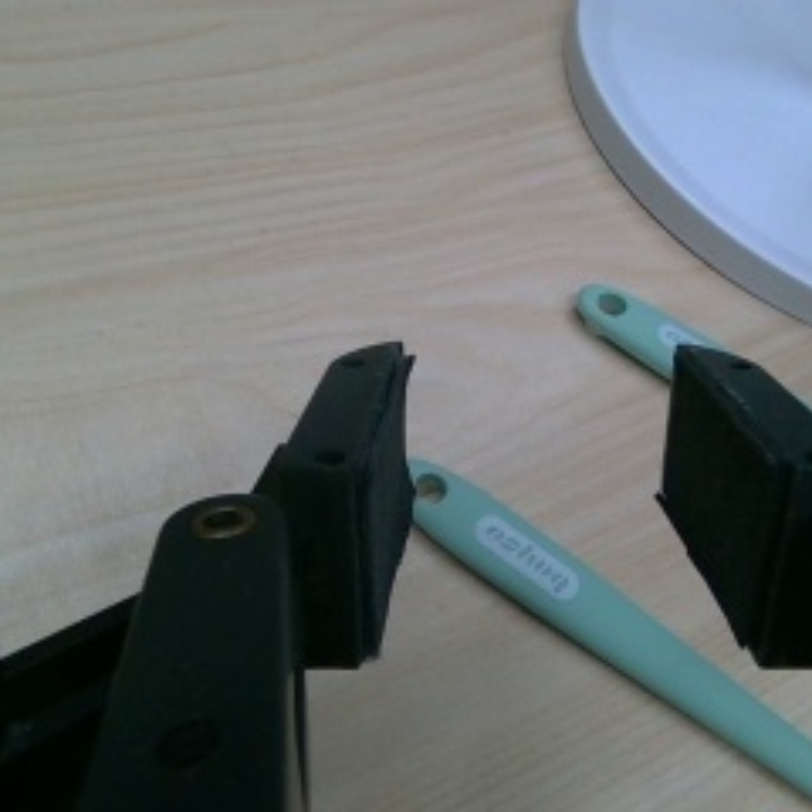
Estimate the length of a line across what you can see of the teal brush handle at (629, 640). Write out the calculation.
Actual size ≈ 1.2 cm
Opposite edges: (612, 665), (647, 615)
Size in the image = √((647 − 612)² + (665 − 615)²) = 61 px
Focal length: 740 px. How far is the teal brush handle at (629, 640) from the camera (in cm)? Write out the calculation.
Depth = focal length × actual size ÷ size in the image = 740 × 1.2 ÷ 61 = 14.6 cm
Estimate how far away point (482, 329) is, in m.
0.18
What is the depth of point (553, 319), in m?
0.19
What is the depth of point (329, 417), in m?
0.09
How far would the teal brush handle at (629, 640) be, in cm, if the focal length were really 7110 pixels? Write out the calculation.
Depth = focal length × actual size ÷ size in the image = 7110 × 1.2 ÷ 61 = 139.9 cm
